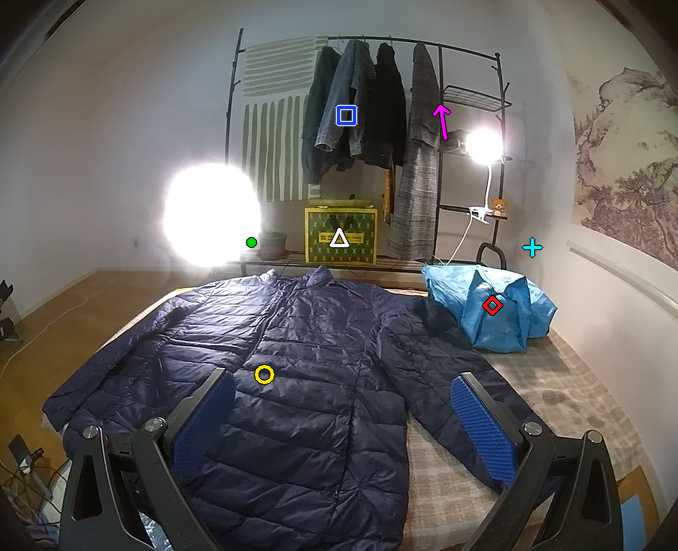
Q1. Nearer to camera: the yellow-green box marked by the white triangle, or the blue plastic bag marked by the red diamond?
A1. The blue plastic bag

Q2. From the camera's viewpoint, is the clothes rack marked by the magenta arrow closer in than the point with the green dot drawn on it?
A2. Yes

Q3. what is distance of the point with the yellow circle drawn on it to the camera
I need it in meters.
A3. Around 0.388 m

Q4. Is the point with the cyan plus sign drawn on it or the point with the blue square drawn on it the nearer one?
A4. The point with the blue square drawn on it

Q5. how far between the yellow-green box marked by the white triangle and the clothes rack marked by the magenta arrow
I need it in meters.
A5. Around 0.774 m

